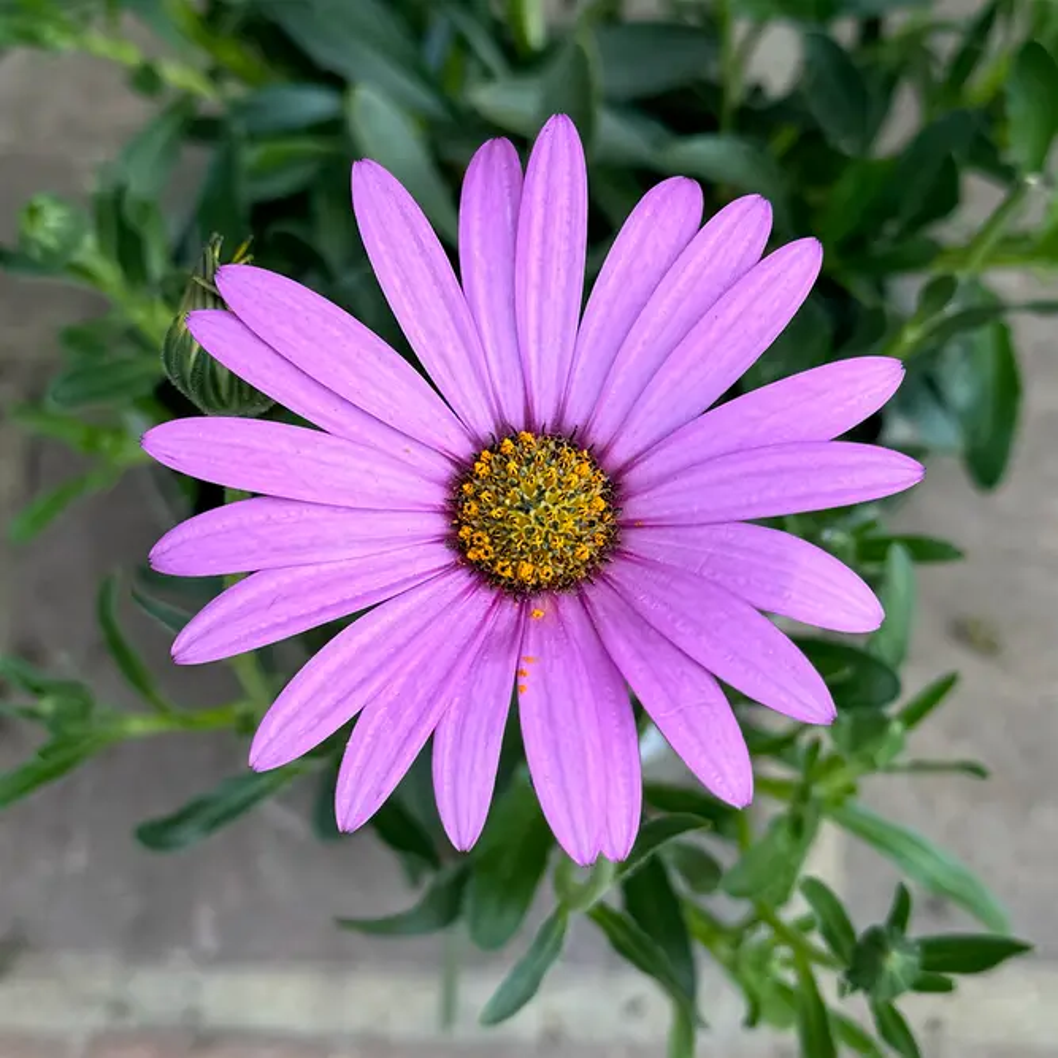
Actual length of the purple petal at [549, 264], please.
roughly 2.5 centimeters
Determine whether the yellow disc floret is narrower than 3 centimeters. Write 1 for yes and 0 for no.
1
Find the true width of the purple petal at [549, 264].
roughly 0.5 centimeters
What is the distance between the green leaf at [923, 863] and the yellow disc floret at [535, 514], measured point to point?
roughly 6.1 centimeters
